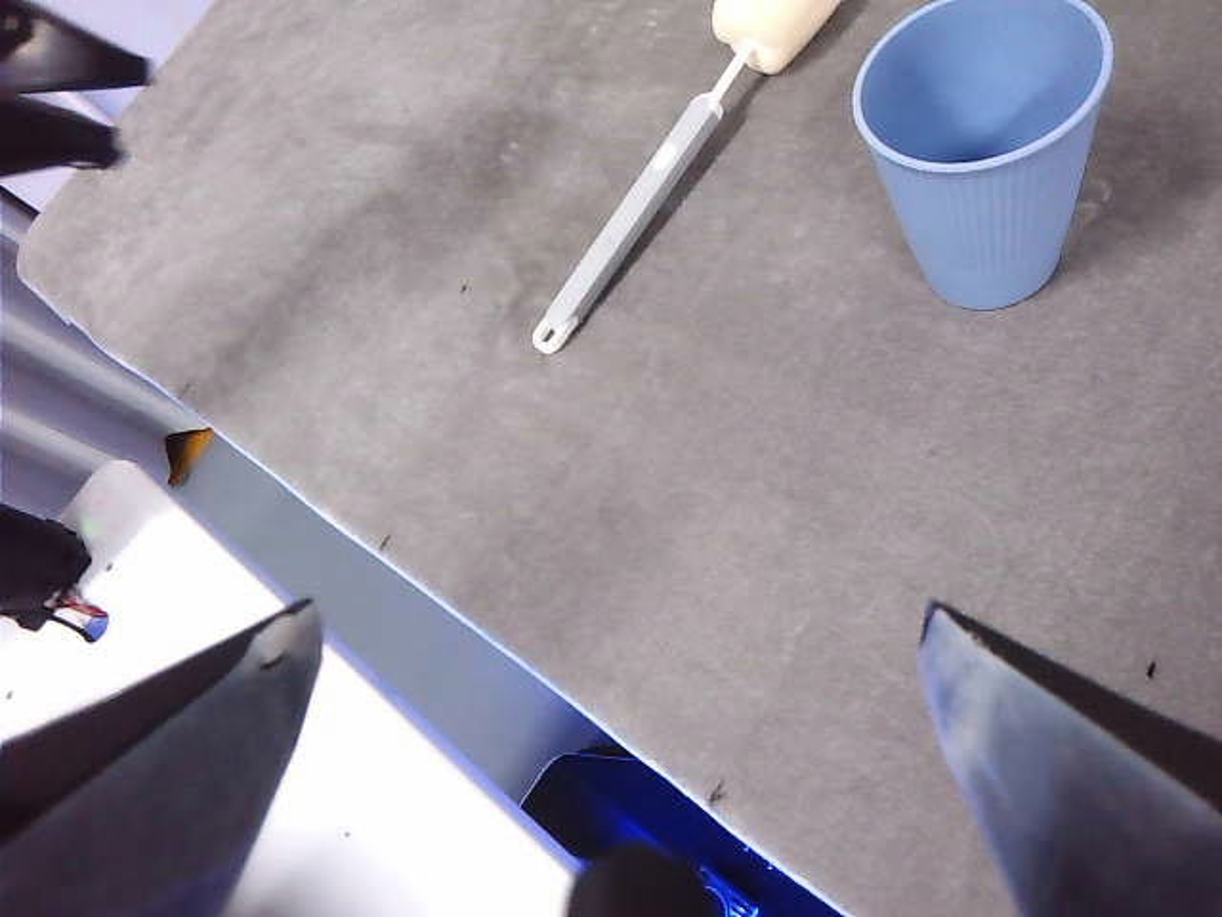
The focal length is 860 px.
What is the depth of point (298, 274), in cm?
57.3
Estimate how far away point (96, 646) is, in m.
0.501
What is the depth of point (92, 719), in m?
0.078
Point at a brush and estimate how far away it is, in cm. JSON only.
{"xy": [631, 220], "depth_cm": 45.2}
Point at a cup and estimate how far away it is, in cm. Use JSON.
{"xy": [984, 144], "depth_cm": 35.5}
